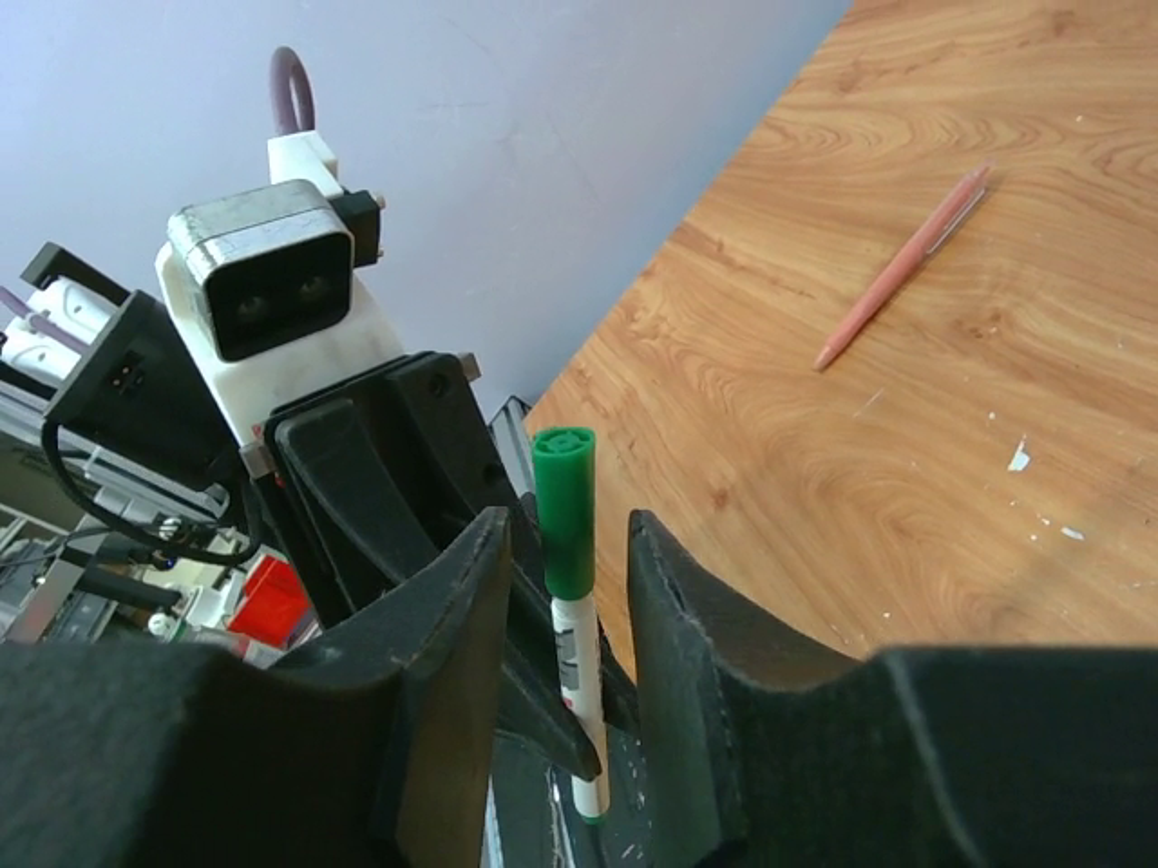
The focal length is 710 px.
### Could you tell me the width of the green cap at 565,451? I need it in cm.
1.1 centimeters.

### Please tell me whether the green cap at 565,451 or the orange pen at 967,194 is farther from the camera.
The orange pen.

